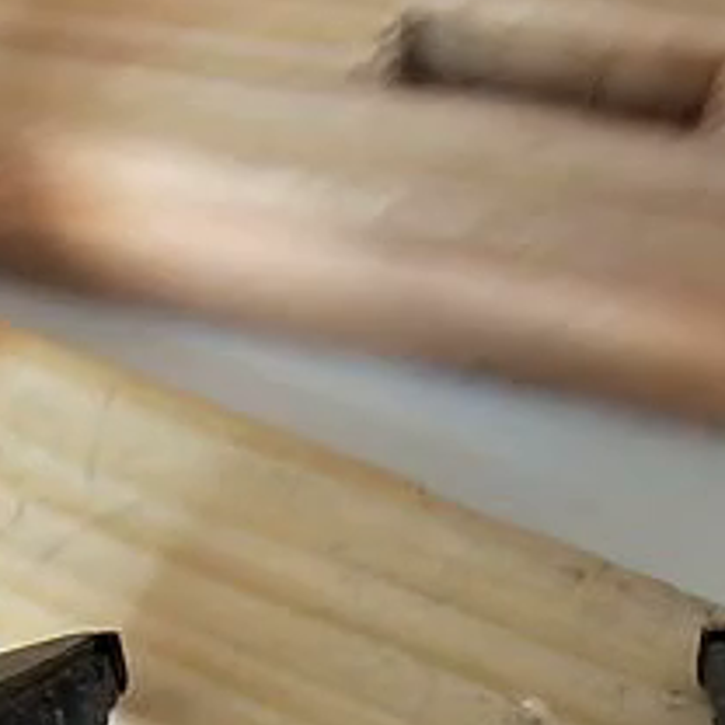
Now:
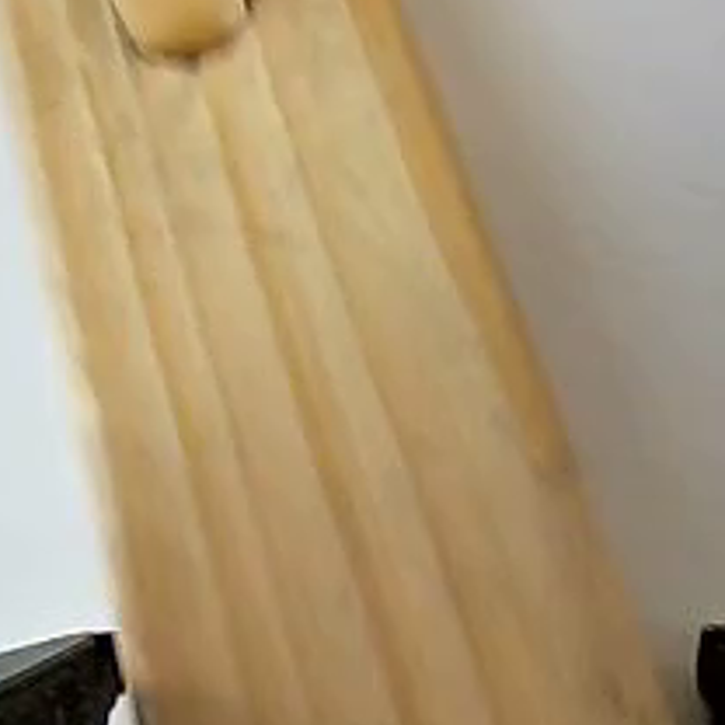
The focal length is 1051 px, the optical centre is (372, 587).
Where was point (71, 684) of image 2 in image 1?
on the gripper
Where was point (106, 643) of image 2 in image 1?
on the gripper
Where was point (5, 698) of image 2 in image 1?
on the gripper
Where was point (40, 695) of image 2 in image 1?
on the gripper
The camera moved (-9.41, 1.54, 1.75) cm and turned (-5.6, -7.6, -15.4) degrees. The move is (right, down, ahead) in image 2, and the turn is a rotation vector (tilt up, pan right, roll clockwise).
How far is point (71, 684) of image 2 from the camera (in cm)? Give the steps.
In image 1: it moves with the camera, so can't triangulate
Estimated depth ≈ 9.0 cm
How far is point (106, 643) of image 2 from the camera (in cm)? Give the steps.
In image 1: it moves with the camera, so can't triangulate
Estimated depth ≈ 9.8 cm
